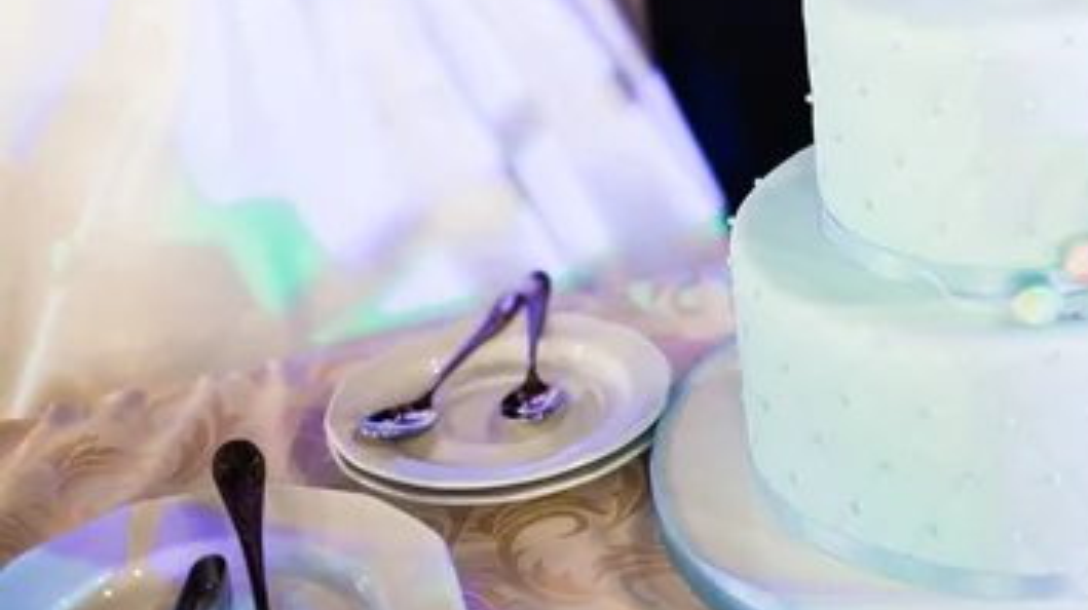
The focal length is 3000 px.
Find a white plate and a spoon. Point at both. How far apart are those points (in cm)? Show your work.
White plate: at (476, 395), depth: about 139.2 cm
Spoon: at (429, 398), depth: about 137.2 cm
Difference across the image: about 1.8 cm
Depth difference = 139.2 - 137.2 = 2.0 cm
Total distance = sqrt(difference across the image^2 + depth difference^2) = sqrt(1.8^2 + 2.0^2) = 2.7 cm
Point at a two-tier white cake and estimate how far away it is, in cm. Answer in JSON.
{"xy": [1055, 260], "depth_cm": 120.6}
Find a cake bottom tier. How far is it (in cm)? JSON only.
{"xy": [1030, 411], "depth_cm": 119.0}
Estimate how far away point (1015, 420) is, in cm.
119.2
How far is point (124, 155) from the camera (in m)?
1.528
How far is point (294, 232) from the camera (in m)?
1.570
